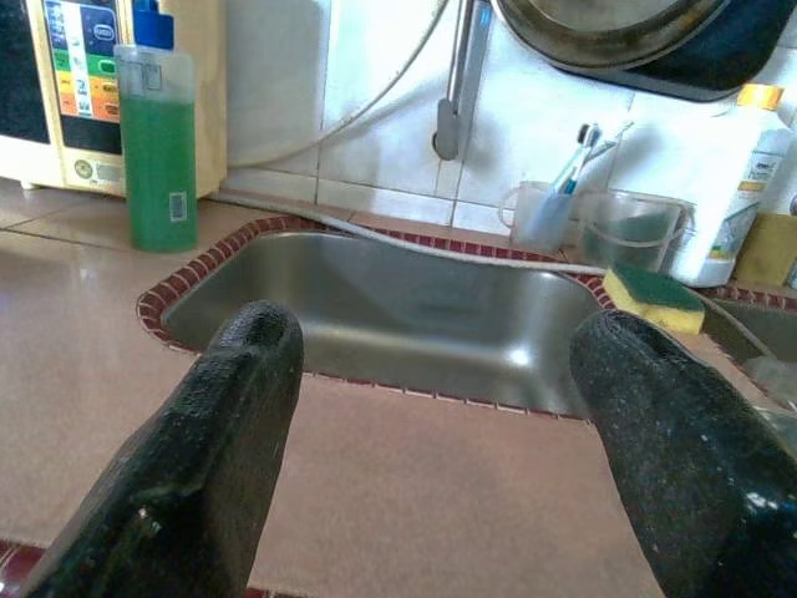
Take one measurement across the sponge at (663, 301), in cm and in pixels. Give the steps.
Physical span ≈ 10.4 cm
Opposite edges: (606, 275), (704, 320)
Apparent span = √((704 − 606)² + (320 − 275)²) = 108 px
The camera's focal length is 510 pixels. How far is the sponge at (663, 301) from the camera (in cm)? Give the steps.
Distance = focal length × physical span / apparent span = 510 × 10.4 / 108 = 49.1 cm
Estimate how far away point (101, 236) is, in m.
0.472
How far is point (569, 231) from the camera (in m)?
0.617
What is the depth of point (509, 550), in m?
0.217
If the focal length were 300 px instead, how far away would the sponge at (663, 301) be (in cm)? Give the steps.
Distance = focal length × physical span / apparent span = 300 × 10.4 / 108 = 28.9 cm
